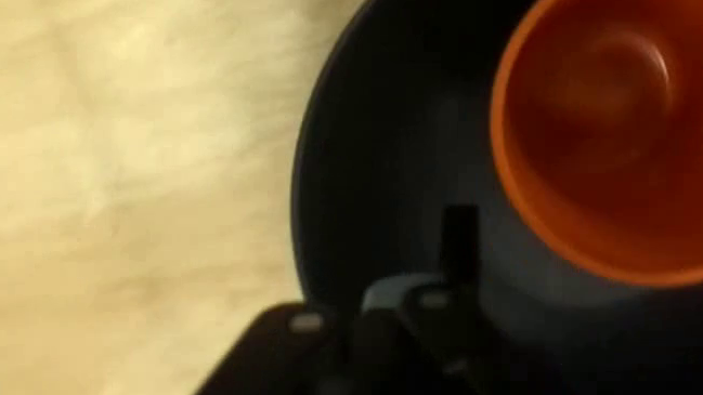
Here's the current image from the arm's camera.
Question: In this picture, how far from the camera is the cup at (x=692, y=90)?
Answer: Approximately 23.0 cm

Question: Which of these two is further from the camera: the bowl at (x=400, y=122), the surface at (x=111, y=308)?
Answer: The surface at (x=111, y=308)

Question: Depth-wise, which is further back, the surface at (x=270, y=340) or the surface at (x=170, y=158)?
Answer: The surface at (x=170, y=158)

